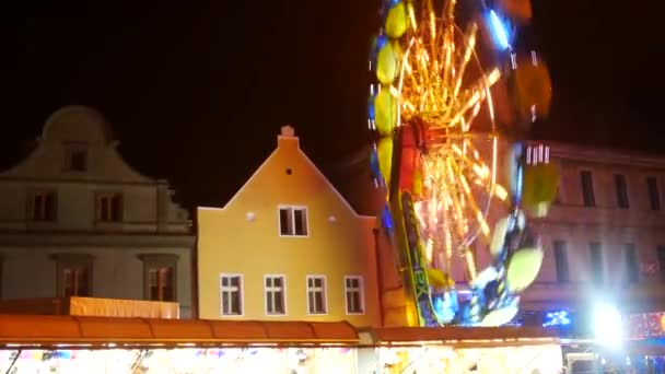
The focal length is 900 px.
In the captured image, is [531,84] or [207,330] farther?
[531,84]

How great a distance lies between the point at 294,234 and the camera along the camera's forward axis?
30594 millimetres

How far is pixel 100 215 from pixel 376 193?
10474 mm

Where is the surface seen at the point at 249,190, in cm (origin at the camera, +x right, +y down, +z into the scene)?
(-277, 13, 3009)

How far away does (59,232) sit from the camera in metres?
26.6

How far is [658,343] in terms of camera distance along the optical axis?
27.7m

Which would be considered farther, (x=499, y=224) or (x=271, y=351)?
(x=499, y=224)

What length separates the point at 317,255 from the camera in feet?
101

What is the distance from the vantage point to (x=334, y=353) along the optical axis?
1852 cm

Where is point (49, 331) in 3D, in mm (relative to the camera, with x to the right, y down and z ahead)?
(-4460, 2286, 14156)

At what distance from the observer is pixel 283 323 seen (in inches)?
699

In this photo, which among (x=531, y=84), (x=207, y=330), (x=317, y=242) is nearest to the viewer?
(x=207, y=330)

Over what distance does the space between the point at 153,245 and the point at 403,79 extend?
9.27m

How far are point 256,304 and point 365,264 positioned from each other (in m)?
4.42

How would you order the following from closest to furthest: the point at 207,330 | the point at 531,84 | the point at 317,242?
the point at 207,330, the point at 531,84, the point at 317,242

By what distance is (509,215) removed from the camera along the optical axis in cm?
2480

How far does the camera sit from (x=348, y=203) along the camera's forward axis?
32.1m

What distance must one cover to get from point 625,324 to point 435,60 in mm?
10558

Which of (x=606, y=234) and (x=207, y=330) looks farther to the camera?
(x=606, y=234)

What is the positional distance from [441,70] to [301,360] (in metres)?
11.6

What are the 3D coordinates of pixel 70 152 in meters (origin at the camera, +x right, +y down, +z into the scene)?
(-8.07, -1.06, 27.66)

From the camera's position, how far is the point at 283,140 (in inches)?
1230

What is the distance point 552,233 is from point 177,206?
14880 millimetres
